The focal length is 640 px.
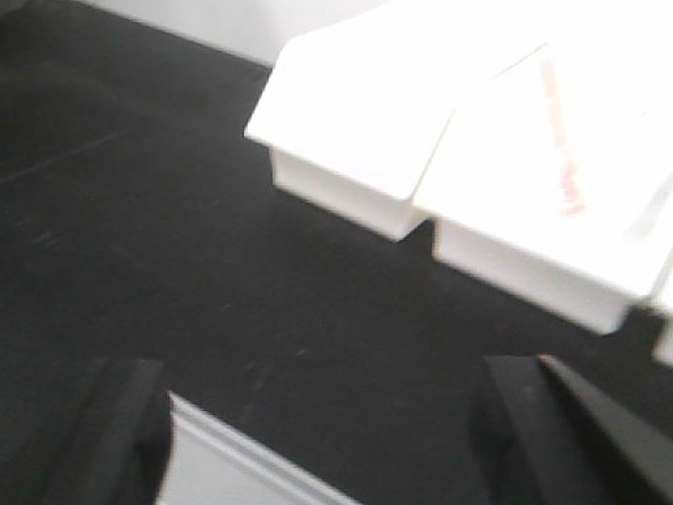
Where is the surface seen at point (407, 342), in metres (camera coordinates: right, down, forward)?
(0.048, 0.060, 0.434)

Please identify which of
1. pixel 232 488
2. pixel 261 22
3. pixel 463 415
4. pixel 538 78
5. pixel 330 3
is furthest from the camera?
pixel 261 22

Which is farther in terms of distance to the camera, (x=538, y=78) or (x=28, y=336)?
(x=538, y=78)

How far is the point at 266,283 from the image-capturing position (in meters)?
0.476

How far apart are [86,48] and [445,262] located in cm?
63.3

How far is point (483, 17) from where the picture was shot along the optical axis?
589 mm

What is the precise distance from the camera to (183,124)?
690mm

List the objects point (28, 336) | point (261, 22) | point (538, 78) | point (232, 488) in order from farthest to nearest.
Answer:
point (261, 22), point (538, 78), point (28, 336), point (232, 488)

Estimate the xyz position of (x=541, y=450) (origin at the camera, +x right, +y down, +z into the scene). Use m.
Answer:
(0.028, 0.027, 0.089)

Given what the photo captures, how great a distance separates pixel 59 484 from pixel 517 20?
1.902 ft

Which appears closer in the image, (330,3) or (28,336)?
(28,336)

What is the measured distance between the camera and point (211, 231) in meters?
0.528

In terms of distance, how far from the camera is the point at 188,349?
41.8cm

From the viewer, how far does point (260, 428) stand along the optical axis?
0.371 metres

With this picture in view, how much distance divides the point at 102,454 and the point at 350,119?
1.373 feet

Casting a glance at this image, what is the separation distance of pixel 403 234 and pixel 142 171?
0.854ft

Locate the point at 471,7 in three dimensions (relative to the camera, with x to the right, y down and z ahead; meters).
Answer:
(0.124, -0.225, 0.590)

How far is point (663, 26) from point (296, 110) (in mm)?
293

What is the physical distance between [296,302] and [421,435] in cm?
13.5

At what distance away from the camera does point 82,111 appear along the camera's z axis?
707 millimetres

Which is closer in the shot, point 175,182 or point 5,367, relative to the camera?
point 5,367

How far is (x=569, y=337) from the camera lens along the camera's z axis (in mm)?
441

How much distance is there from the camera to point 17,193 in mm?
561
